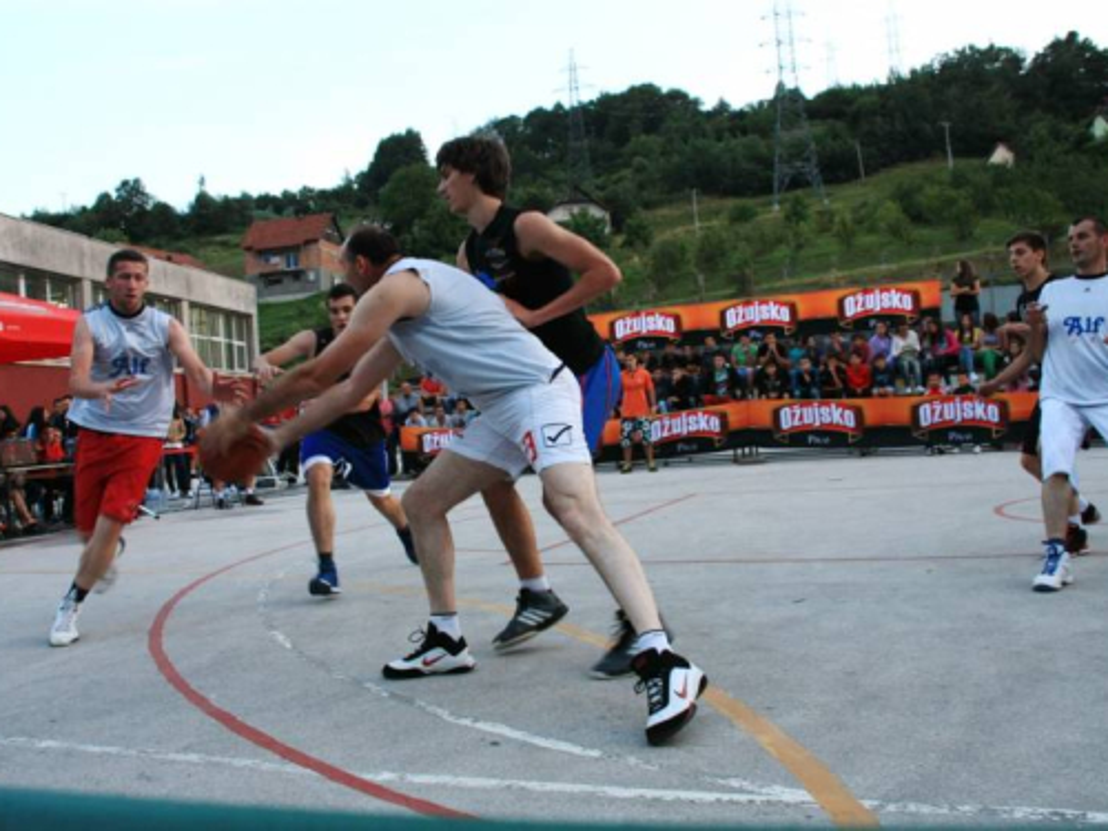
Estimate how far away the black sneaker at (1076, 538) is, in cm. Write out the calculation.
Edge pixels: (1076, 522), (1076, 554)
True size across the line of sight: about 19.0 cm
Apparent size = 554 - 522 = 32 px
Focal length: about 1080 px
Distance from the camera = focal length * true size / apparent size = 1080 * 19.0 / 32 = 641.2 cm
